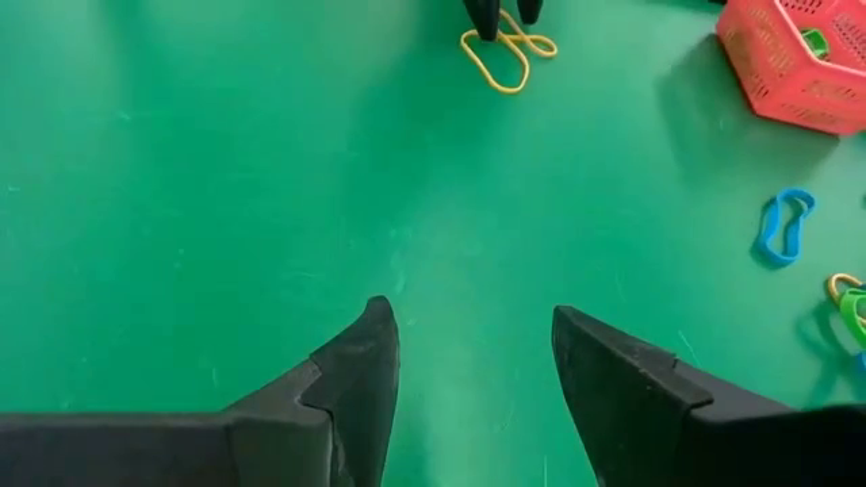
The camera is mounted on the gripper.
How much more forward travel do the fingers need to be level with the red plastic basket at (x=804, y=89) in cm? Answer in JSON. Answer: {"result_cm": 25}
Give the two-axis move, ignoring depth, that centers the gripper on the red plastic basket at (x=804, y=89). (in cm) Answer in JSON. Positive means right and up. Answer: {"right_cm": 26, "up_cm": 5}
